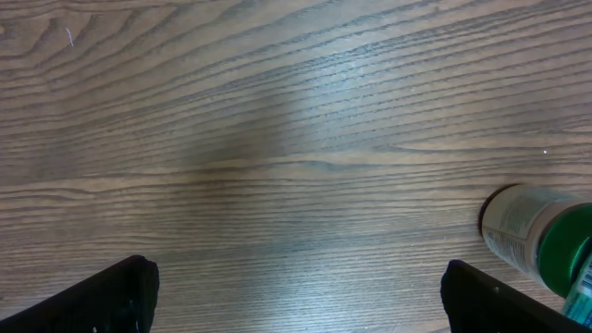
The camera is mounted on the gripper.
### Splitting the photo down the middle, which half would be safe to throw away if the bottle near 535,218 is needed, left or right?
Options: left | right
left

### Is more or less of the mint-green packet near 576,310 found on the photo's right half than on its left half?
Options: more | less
more

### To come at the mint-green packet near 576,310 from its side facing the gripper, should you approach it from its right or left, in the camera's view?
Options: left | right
left

